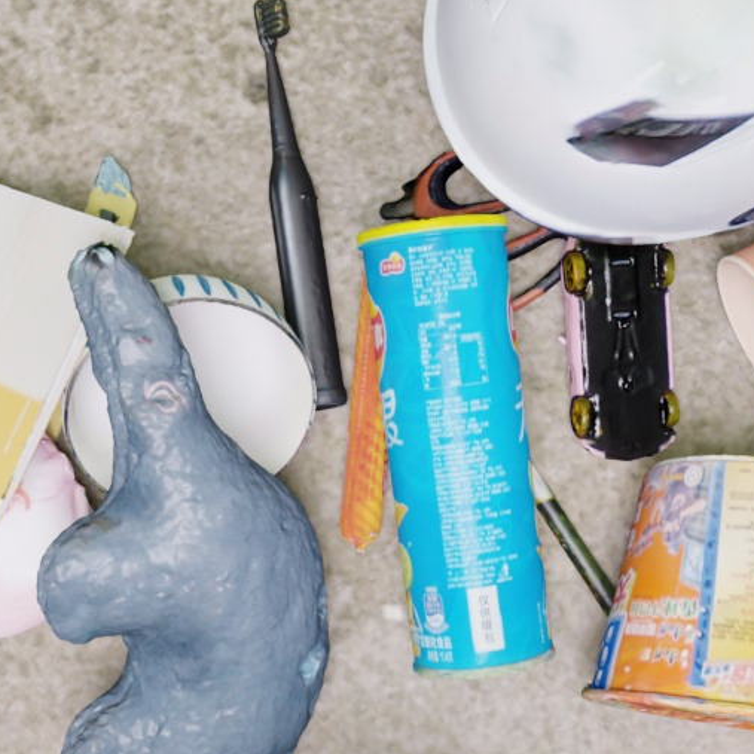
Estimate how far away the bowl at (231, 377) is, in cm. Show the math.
Opposite edges: (62, 406), (314, 406)
Real span across the line of sight ≈ 12.1 cm
Apparent span = 314 - 62 = 252 px
Focal length ≈ 1360 px
Distance = focal length × real span / apparent span = 1360 × 12.1 / 252 = 65.3 cm
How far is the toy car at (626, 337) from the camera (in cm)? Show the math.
Opposite edges: (615, 244), (624, 460)
Real span across the line of sight ≈ 10.8 cm
Apparent span = √((624 - 615)² + (460 - 244)²) = 216 px
Distance = focal length × real span / apparent span = 1360 × 10.8 / 216 = 68.0 cm
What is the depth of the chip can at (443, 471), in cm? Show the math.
Opposite edges: (426, 219), (479, 674)
Real span across the line of sight ≈ 21.7 cm
Apparent span = √((479 - 426)² + (674 - 219)²) = 458 px
Distance = focal length × real span / apparent span = 1360 × 21.7 / 458 = 64.4 cm
